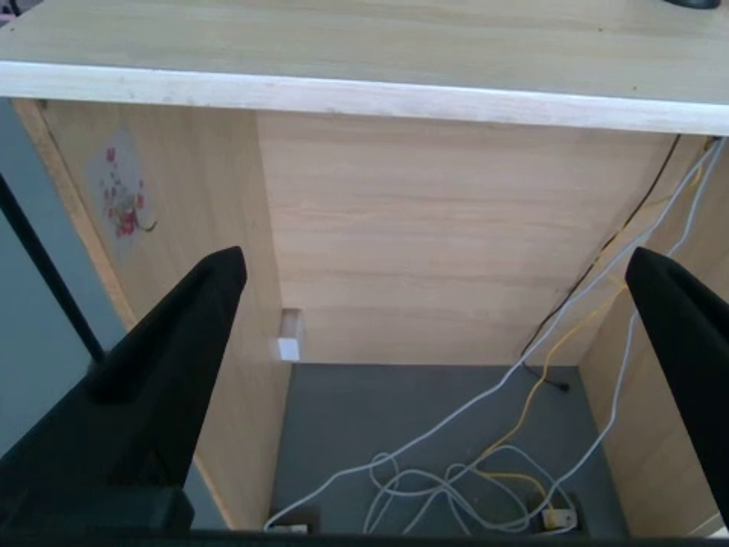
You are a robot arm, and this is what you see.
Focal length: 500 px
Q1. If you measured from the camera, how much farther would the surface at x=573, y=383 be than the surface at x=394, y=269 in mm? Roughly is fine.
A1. Approx. 197 mm.

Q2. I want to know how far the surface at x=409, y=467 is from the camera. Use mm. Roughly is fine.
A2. Approx. 1098 mm.

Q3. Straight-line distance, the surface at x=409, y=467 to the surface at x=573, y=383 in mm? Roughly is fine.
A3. Approx. 465 mm.

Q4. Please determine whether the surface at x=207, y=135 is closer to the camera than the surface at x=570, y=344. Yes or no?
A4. Yes.

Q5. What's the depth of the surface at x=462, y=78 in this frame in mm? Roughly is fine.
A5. Approx. 253 mm.

